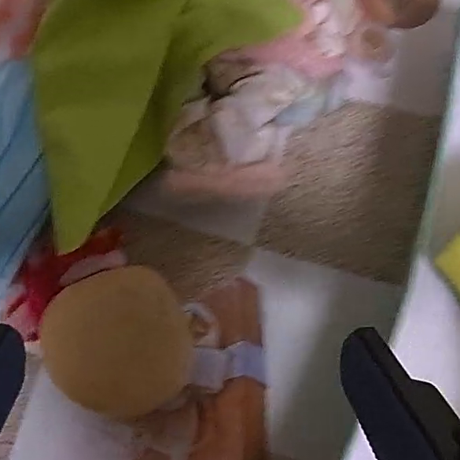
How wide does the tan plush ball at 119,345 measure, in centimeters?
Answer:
roughly 4.8cm
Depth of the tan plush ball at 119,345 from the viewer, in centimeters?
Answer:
roughly 14.3cm
